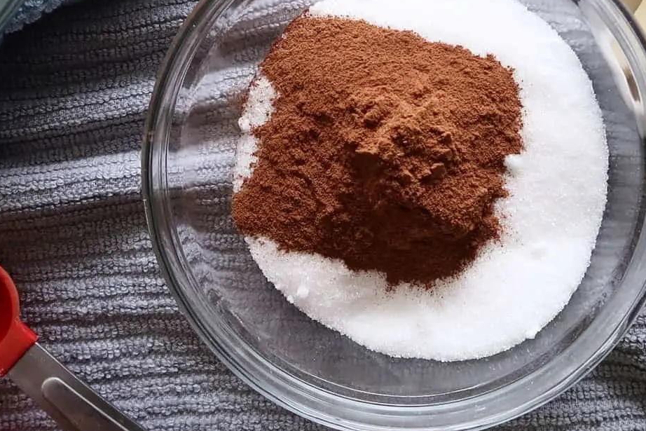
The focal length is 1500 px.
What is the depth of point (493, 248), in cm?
38.8
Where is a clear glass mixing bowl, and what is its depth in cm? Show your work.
Position in the image: (212, 156)
Edges: (181, 298), (637, 30)
Size in the image = sqrt((637 - 181)**2 + (298 - 30)**2) = 529 px
Physical size ~ 14.3 cm
Depth = focal length * physical size / size in the image = 1500 * 14.3 / 529 = 40.5 cm
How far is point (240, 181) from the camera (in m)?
0.400
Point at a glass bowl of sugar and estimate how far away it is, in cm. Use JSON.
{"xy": [543, 202], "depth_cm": 39.1}
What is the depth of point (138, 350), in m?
0.415
